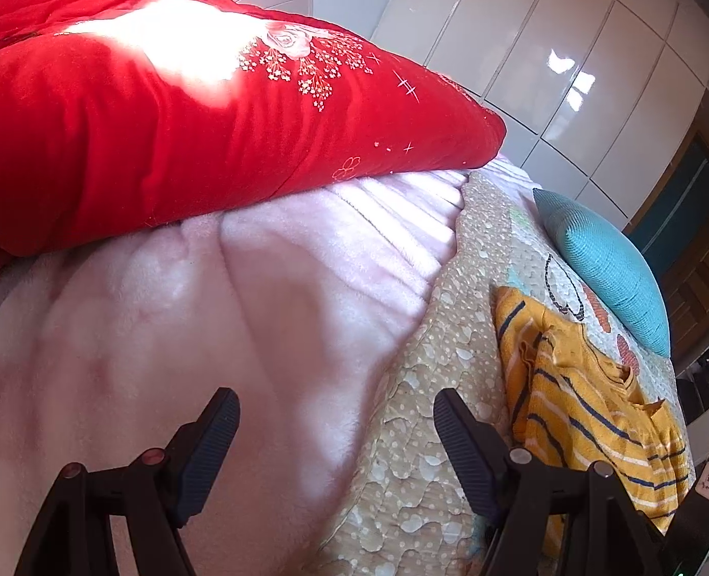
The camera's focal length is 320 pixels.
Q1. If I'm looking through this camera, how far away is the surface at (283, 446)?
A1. ~13.8cm

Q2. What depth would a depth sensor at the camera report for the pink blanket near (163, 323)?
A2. ~15.7cm

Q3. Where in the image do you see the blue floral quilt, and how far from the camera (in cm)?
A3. Blue floral quilt not visible

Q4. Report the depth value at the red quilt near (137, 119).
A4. ~12.0cm

